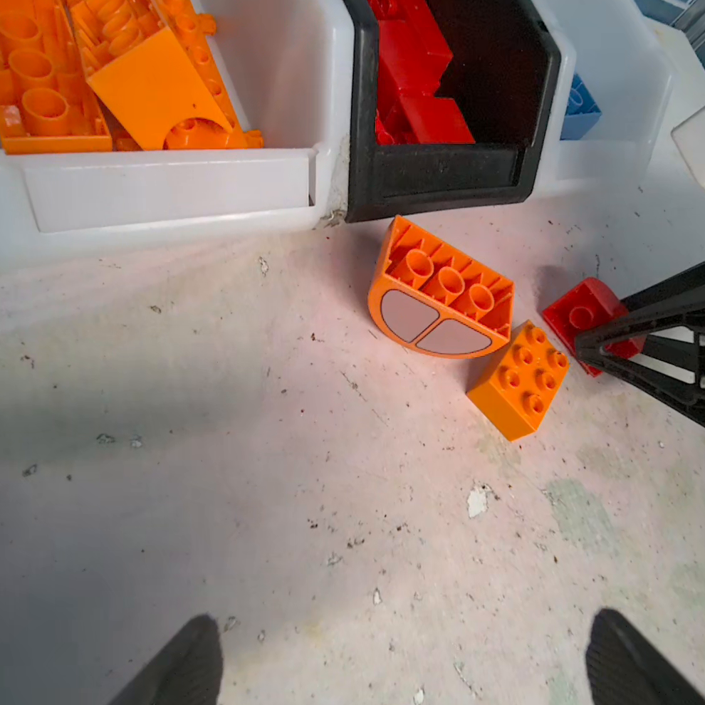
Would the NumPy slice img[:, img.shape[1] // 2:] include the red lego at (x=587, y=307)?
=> yes
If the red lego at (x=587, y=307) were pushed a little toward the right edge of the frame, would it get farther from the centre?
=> yes
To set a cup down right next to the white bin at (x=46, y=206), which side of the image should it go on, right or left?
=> left
